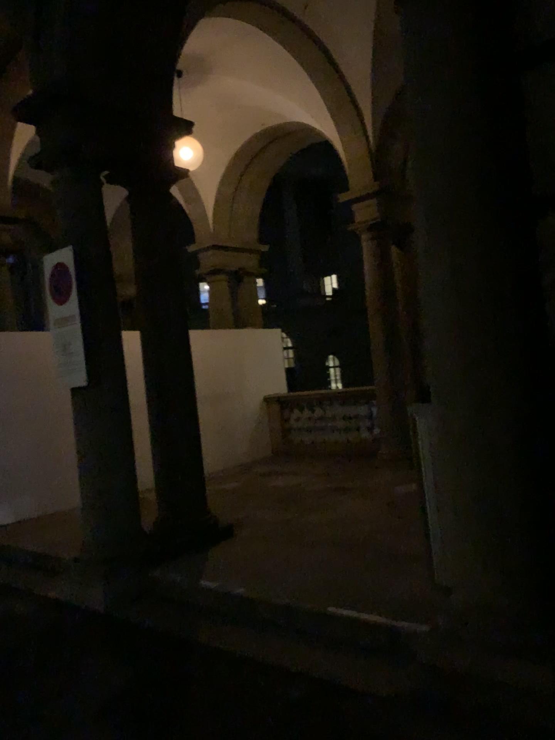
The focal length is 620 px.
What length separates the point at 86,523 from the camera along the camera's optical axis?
4.49 m

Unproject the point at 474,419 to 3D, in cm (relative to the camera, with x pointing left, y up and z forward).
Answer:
(-82, -24, 256)

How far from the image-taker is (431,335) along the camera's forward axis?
2.63 m

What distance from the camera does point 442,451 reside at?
2.66m

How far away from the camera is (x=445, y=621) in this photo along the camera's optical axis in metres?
2.63

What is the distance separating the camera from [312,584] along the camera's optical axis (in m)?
3.77

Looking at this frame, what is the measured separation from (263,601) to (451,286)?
2.26 metres

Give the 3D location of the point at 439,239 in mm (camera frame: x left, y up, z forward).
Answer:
(-685, 512, 2596)

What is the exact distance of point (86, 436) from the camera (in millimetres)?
4512

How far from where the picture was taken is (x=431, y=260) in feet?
8.60

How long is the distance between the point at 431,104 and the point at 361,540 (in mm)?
3029

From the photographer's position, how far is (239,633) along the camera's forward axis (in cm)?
355

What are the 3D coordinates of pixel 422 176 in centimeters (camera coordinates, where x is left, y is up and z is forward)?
(-63, 80, 268)

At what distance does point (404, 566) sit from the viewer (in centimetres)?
388
